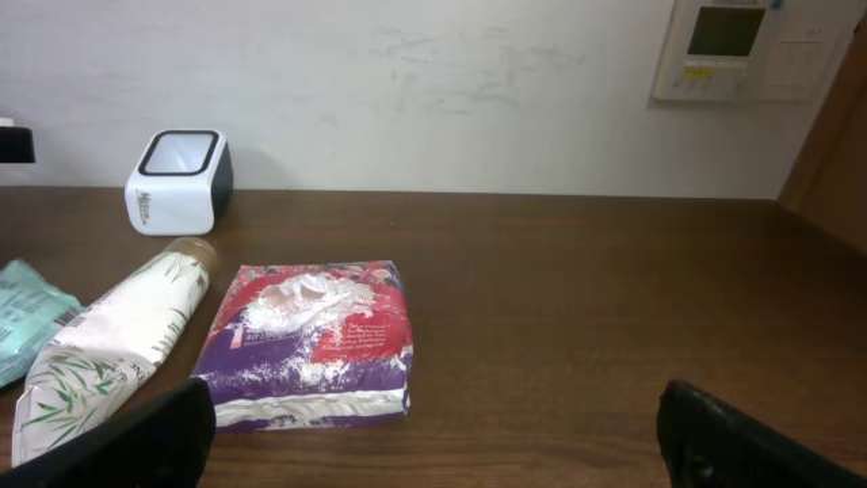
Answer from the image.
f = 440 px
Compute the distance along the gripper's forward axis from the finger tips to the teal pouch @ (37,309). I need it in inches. About 7.6in, forward only.
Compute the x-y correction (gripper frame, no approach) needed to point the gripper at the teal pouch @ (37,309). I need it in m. To center the teal pouch @ (37,309) on the tool axis, the gripper moves 0.285m to the left and 0.104m down.
